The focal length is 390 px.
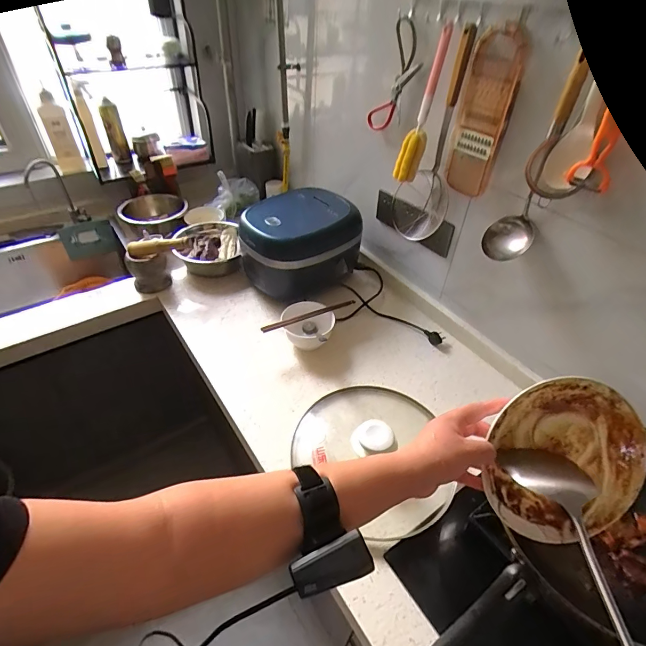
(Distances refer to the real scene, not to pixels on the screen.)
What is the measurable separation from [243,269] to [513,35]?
2.613 feet

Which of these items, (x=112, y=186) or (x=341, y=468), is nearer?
(x=341, y=468)

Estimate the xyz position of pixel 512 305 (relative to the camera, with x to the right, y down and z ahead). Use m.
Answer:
(0.409, -0.039, 0.838)

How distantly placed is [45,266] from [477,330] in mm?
1291

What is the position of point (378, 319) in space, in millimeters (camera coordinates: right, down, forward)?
(148, -9, 1042)

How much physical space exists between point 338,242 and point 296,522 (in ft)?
2.459

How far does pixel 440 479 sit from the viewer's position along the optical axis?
1.359 ft

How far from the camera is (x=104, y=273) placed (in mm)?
1271

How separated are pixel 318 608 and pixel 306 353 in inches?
33.50

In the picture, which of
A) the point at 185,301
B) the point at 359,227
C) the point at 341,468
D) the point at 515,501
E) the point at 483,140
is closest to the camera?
the point at 341,468

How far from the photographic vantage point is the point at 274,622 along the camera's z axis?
1.183 meters

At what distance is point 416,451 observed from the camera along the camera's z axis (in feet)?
1.355

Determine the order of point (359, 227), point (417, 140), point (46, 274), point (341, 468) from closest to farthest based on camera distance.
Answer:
point (341, 468) → point (417, 140) → point (359, 227) → point (46, 274)

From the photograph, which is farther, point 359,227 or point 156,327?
point 156,327

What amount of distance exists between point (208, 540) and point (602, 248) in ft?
2.372

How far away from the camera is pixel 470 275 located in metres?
0.890

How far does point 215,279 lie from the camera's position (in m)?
1.150

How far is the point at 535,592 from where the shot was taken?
455 mm

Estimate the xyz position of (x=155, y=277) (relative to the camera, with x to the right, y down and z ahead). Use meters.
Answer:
(-0.464, -0.126, 1.076)

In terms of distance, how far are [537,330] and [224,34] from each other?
1.339 m

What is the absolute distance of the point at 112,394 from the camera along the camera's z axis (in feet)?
3.925

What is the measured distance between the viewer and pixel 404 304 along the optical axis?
108.4 cm

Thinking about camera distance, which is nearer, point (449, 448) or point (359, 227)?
point (449, 448)
